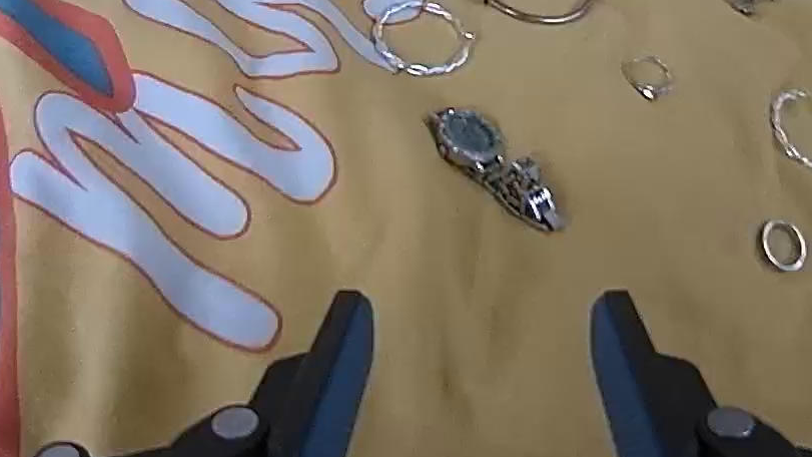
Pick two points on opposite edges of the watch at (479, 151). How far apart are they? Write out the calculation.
Real span ~ 5.8 cm
Edge pixels: (434, 112), (560, 221)
Apparent span = sqrt((560 - 434)**2 + (221 - 112)**2) = 167 px
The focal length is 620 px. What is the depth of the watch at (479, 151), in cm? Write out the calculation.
Distance = focal length * real span / apparent span = 620 * 5.8 / 167 = 21.5 cm
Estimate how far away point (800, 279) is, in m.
0.205
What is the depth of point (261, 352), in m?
0.153
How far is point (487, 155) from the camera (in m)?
0.211
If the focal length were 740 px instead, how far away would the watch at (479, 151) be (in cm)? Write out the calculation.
Distance = focal length * real span / apparent span = 740 * 5.8 / 167 = 25.7 cm
